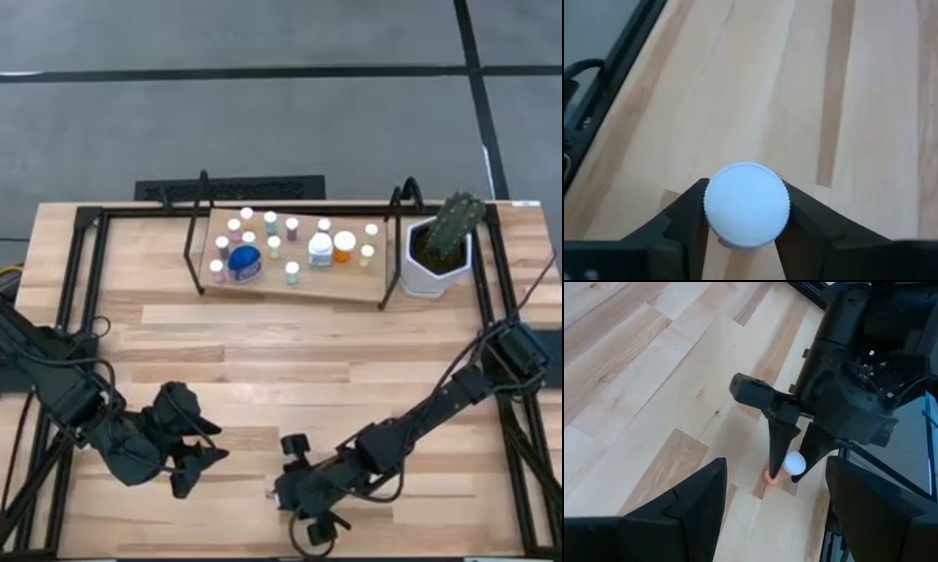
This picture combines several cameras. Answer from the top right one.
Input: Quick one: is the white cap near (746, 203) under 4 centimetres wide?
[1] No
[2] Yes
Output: [2]
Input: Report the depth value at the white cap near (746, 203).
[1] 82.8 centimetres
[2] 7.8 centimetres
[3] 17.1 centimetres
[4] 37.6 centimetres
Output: [2]
